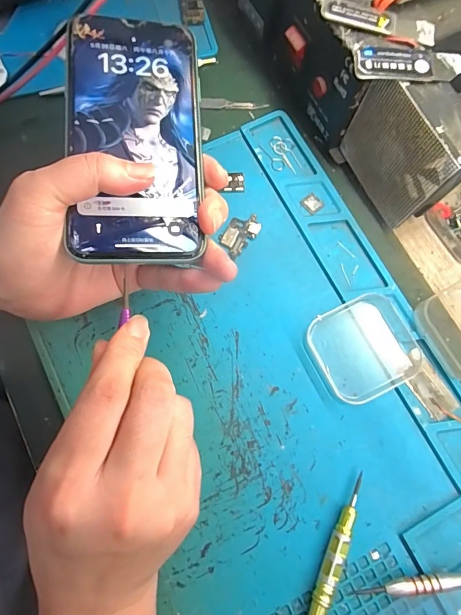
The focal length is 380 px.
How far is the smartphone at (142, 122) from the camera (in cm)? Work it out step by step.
Opposite edges: (135, 19), (135, 263)
Actual size parallel to the image plane ≈ 13.7 cm
Apparent size = 263 - 19 = 244 px
Depth = focal length * actual size / apparent size = 380 * 13.7 / 244 = 21.3 cm
